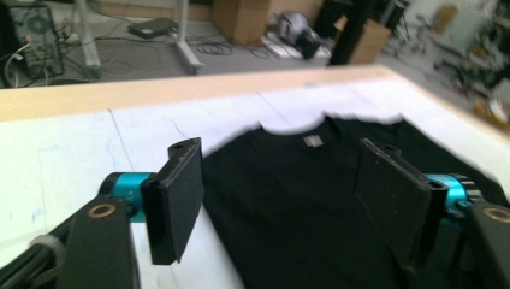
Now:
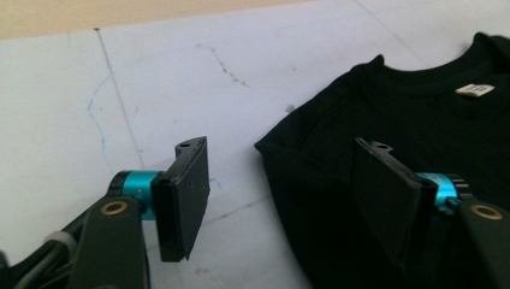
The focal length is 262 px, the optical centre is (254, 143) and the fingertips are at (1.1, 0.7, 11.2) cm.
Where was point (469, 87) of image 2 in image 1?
[311, 140]
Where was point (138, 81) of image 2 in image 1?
[132, 135]
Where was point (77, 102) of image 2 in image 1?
[100, 144]
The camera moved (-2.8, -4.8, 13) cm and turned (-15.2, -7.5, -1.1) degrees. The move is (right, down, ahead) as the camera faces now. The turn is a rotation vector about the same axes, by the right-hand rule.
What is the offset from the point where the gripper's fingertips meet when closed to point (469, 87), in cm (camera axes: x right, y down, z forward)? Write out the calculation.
Same point in image 1: (311, 140)
Lens distortion: small
With the camera's turn undone = (311, 140) rotated by (15.2, 7.5, 1.1) degrees = (352, 68)
Parallax in x = 352 - 469 = -117 px
Pixels from centre = 352 - 254 = 98 px
Depth = (focal length * move right - pixels from centre * move ahead) / parallax = (262 * (-2.8) - 98 * 13) / (-117) = (-733.6 - 1274) / (-117) = -2007.6 / (-117) = 17.2 cm
Right of the camera ≈ 14.4 cm
Down from the camera ≈ -3.7 cm
Offset = (right, down, depth) - fingertips = (14.4, -3.7, 17.2) - (1.1, 0.7, 11.2) = (13.3, -4.4, 6.0) cm
If I closed now, would that point be between the fingertips? no
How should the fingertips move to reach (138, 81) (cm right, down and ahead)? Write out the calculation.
Same point in image 1: (132, 135)
Lens distortion: small
With the camera's turn undone = (132, 135) rotated by (15.2, 7.5, 1.1) degrees = (168, 63)
Parallax in x = 168 - 138 = 30 px
Pixels from centre = 168 - 254 = -86 px
Depth = (focal length * move right - pixels from centre * move ahead) / parallax = (262 * (-2.8) - (-86) * 13) / 30 = (-733.6 - (-1118)) / 30 = 384.4 / 30 = 12.8 cm
Right of the camera = (x - centre x) * depth / focal length = (138 - 254) * 12.8 / 262 = -5.7 cm
Down from the camera = (y - centre y) * depth / focal length = (81 - 143) * 12.8 / 262 = -3.0 cm
Offset = (right, down, depth) - fingertips = (-5.7, -3.0, 12.8) - (1.1, 0.7, 11.2) = (-6.8, -3.7, 1.6) cm
If I closed now, would that point be between the fingertips? no
